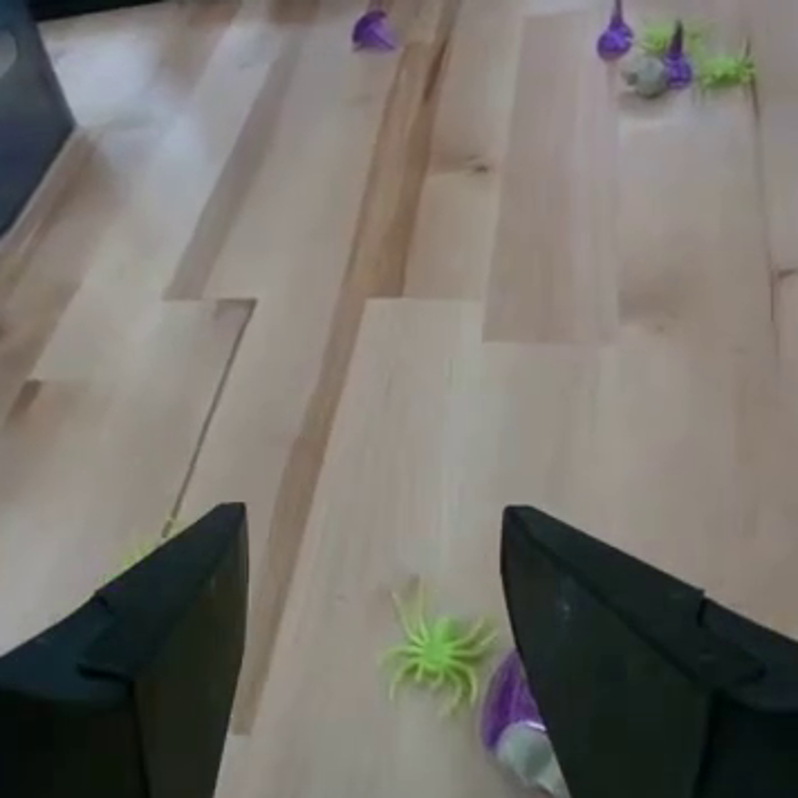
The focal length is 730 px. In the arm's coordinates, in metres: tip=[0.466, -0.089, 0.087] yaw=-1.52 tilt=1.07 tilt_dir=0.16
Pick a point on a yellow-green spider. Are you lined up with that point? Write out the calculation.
Yellow-green spider: pixel (440, 653)
Where the gripper would land if lowered straight down: (428, 722)
Offset right in the image ≈ 0.005 m
Offset up in the image ≈ 0.015 m
Image right, in the arm's axes = (cos(yaw), sin(yaw)) = (cos(-1.52), sin(-1.52)) = (0.051, -0.999)
Image up, in the arm's axes = (-sin(yaw), cos(yaw)) = (0.999, 0.051)
Move = offset right × image right + offset up × image up = 0.005 × (0.051, -0.999) + 0.015 × (0.999, 0.051) = (0.015, -0.004) m
Target = tip + move = (0.466, -0.089) + (0.015, -0.004) = (0.481, -0.093) m
Length of the move = √(0.015² + (-0.004)²) = 0.016 m
Lined up (within 0.02 m)? 0.016 < 0.02, so yes
